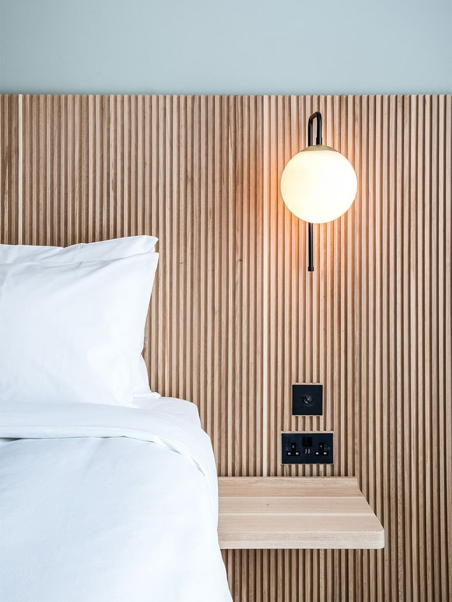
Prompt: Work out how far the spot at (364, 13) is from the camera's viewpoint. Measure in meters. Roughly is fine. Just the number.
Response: 1.86

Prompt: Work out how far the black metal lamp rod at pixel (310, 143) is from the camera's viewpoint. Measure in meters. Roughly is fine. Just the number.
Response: 1.78

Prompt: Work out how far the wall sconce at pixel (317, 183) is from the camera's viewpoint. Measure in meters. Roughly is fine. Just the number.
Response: 1.68

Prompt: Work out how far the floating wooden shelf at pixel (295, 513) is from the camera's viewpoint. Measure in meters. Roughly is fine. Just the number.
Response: 1.63

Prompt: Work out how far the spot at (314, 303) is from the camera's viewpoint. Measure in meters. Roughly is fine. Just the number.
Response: 1.84

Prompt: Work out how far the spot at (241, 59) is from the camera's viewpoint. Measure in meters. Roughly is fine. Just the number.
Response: 1.85

